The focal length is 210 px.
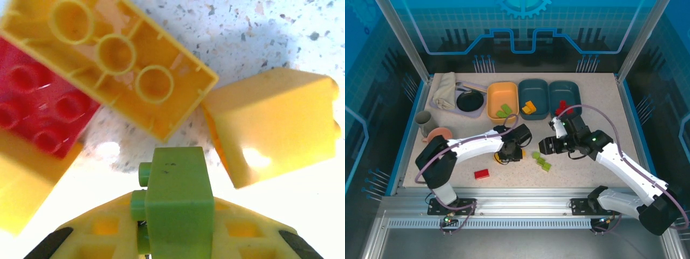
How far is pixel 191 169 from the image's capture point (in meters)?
0.067

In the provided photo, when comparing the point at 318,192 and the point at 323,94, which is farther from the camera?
the point at 318,192

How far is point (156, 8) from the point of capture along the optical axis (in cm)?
8.2

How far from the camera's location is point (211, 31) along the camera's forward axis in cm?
8.6

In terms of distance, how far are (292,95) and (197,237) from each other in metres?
0.052

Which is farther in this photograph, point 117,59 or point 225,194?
point 225,194

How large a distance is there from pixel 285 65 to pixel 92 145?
97 mm

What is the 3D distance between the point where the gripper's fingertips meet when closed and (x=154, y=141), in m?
0.032

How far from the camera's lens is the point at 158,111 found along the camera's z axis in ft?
0.253

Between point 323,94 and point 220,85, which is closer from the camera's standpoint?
point 323,94

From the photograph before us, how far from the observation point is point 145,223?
0.221ft

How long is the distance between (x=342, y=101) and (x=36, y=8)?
5.16 inches

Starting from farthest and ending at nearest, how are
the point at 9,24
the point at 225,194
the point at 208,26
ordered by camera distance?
the point at 225,194, the point at 208,26, the point at 9,24

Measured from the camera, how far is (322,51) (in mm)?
91

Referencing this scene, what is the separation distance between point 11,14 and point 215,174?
0.105 m

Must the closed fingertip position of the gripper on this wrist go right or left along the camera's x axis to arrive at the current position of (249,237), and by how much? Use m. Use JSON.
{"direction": "right", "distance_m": 0.022}

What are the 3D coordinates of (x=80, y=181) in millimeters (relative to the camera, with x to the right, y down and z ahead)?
(-49, 28, 110)

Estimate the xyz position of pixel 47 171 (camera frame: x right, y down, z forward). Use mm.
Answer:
(-46, 16, 77)

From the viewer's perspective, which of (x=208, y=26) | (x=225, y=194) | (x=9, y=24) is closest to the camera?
(x=9, y=24)

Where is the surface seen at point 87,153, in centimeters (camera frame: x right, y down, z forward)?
(-4.2, 1.2, 10.4)

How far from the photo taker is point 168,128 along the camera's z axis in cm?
7.8

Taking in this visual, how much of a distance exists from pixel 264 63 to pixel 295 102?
1.28 inches

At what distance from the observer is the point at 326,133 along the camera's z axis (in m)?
0.071

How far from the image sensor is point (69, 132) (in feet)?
0.261

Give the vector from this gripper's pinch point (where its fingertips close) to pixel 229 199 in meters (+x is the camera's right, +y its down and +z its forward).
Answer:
(0.031, 0.006, 0.026)

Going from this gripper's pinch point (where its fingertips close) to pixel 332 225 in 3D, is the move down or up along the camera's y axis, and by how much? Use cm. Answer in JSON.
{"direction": "down", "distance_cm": 2.6}
